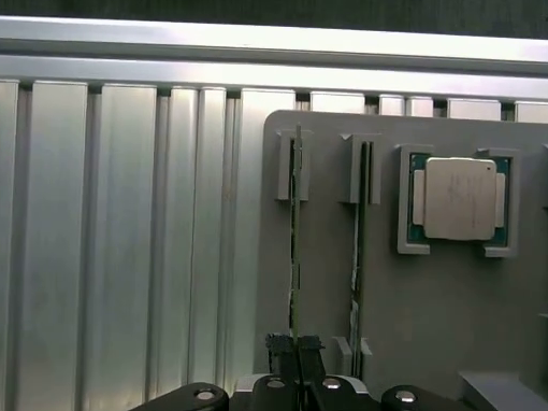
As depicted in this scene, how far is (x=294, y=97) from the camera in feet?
0.792

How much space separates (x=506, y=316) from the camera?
238mm

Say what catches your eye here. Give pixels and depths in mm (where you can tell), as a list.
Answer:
- bare ribbed counter [92, 252]: 241 mm
- grey holder [446, 305]: 237 mm
- ram [296, 240]
- processor [459, 198]: 222 mm

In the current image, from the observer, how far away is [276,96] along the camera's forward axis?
0.788 ft

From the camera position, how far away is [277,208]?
23.5 centimetres

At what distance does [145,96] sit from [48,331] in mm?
145

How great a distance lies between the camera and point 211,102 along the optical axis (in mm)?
240

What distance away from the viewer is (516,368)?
23.9 cm

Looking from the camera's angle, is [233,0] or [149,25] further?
[233,0]

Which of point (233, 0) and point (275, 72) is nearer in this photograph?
point (275, 72)

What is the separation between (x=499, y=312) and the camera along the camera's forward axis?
238 millimetres

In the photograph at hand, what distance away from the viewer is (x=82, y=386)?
242 millimetres

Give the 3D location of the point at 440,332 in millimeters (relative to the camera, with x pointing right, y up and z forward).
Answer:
(92, -71, 237)

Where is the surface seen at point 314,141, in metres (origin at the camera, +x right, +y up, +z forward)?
(0.022, 0.036, 0.234)

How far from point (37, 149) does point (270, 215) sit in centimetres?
13.8

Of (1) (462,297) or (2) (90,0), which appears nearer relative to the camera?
(1) (462,297)

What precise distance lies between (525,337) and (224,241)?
7.03 inches

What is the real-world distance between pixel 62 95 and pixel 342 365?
214mm
